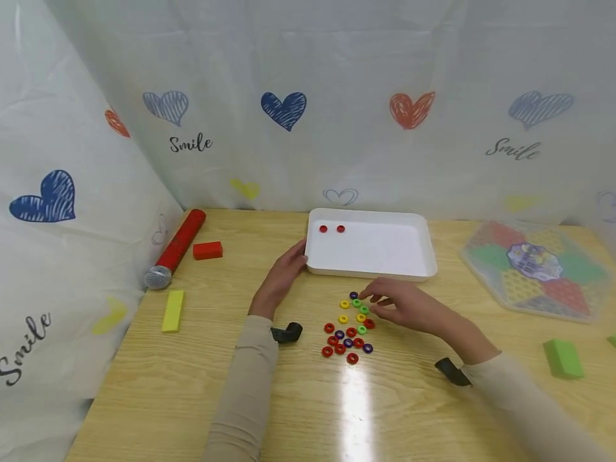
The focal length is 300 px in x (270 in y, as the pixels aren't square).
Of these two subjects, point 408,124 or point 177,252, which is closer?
point 408,124

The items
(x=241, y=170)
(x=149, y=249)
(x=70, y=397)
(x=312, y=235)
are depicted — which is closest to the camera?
(x=70, y=397)

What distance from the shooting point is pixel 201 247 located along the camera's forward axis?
0.651 m

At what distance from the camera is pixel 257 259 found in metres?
0.666

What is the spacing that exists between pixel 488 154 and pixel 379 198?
227mm

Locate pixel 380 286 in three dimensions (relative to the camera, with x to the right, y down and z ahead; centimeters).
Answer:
(12.2, 10.5, 51.5)

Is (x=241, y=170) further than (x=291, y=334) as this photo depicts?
Yes

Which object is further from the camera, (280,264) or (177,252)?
(177,252)

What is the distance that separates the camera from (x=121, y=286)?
516 mm

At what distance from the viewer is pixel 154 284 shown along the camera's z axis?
590mm

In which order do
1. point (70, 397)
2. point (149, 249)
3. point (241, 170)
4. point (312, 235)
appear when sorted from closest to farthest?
1. point (70, 397)
2. point (149, 249)
3. point (241, 170)
4. point (312, 235)

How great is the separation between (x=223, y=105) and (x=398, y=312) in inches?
18.90

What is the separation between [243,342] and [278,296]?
4.34 inches

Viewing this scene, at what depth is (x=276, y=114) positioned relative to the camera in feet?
1.705

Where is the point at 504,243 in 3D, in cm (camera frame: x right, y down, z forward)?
(44.3, 3.2, 69.5)

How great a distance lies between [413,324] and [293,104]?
1.421 feet

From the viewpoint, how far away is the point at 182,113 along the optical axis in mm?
521

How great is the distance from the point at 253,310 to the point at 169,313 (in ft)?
0.560

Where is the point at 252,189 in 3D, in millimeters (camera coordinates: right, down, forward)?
(-133, -108, 701)

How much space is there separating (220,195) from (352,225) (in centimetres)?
33.5

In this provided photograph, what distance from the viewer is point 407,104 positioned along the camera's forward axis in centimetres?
49.6

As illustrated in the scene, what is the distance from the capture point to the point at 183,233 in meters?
0.665

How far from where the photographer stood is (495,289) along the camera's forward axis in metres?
0.619
